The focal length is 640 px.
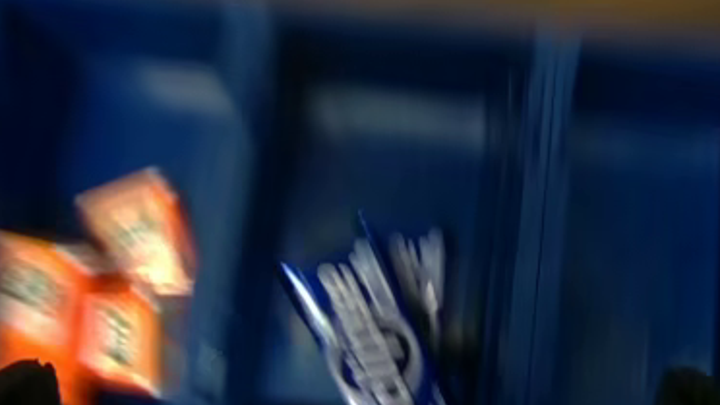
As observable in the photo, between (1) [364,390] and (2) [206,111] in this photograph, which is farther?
(2) [206,111]

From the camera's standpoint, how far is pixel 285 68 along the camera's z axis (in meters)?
0.234

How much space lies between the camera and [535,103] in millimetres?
200

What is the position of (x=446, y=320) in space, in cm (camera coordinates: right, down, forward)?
(3.4, 4.6, 25.3)

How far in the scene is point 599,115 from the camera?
0.266 metres

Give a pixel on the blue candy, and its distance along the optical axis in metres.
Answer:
(376, 332), 0.220 metres

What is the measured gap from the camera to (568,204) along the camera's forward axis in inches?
10.68

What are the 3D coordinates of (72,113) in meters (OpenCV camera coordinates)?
(-0.125, -0.039, 0.274)

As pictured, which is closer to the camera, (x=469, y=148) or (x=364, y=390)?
(x=364, y=390)

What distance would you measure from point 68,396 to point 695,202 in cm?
26.3

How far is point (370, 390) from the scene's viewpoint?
21.7 cm

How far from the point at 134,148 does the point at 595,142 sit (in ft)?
0.661

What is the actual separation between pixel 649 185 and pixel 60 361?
0.246m

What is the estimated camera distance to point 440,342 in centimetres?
24.6

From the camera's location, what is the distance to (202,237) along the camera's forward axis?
0.197 metres

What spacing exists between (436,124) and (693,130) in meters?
0.110

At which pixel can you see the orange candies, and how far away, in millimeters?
(88,293), 239 millimeters

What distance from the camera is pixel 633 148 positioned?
273mm

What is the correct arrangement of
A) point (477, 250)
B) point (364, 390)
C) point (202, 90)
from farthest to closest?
1. point (202, 90)
2. point (477, 250)
3. point (364, 390)
